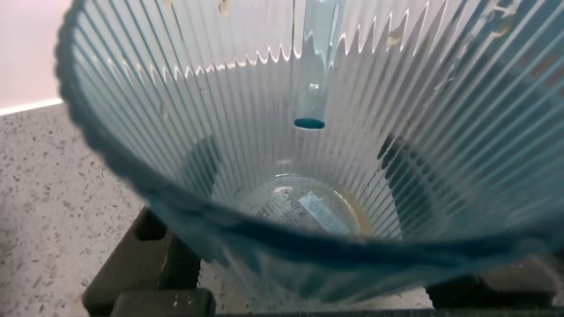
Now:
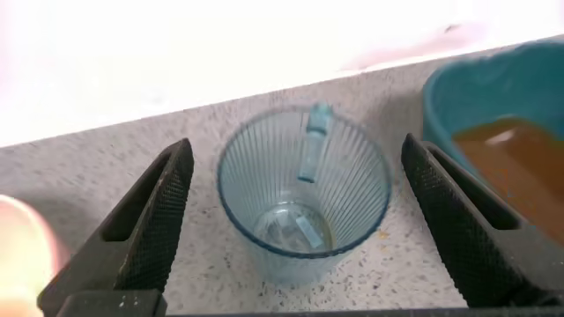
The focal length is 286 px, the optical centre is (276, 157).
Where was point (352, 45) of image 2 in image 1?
out of view
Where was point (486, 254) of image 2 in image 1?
on the gripper
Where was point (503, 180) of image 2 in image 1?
out of view
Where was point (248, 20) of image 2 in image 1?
out of view
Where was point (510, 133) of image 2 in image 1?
out of view
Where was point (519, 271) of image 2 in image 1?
on the gripper
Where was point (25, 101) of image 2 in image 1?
out of view
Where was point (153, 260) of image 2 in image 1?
on the gripper
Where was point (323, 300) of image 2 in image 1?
out of view
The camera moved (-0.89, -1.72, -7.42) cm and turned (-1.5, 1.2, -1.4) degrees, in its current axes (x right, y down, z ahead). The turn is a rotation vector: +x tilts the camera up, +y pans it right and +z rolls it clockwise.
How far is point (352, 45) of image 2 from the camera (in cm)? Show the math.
In image 1: out of view, so can't triangulate
Estimated depth: about 31.9 cm
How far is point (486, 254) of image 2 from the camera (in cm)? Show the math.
In image 1: it moves with the camera, so can't triangulate
Estimated depth: about 7.3 cm
